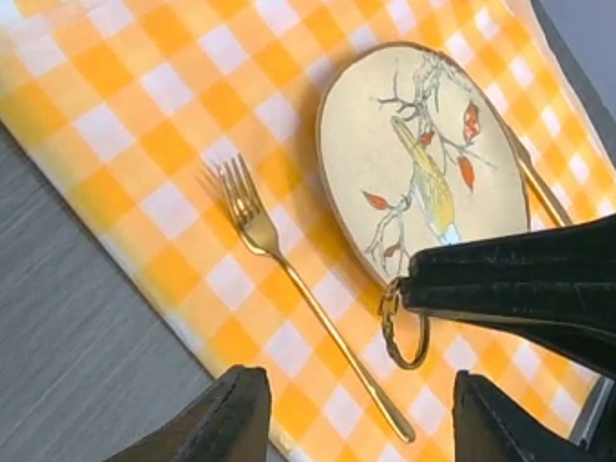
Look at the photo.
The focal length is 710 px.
When the surface at (537, 258) and the surface at (147, 169) are compared by distance to the camera, the closer is the surface at (537, 258).
The depth at the surface at (430, 33) is 0.56 m.
The z-distance from the camera to the surface at (566, 156) is 0.63 m.
The real-world distance between the surface at (430, 33) and the surface at (321, 408) is approximately 0.31 m.
The camera sees the surface at (203, 207) at a depth of 0.41 m.
Relative to the surface at (321, 408), the surface at (462, 196) is further back by 0.11 m.
A string stretched from the surface at (203, 207) to the surface at (462, 196) would measure 0.21 m.
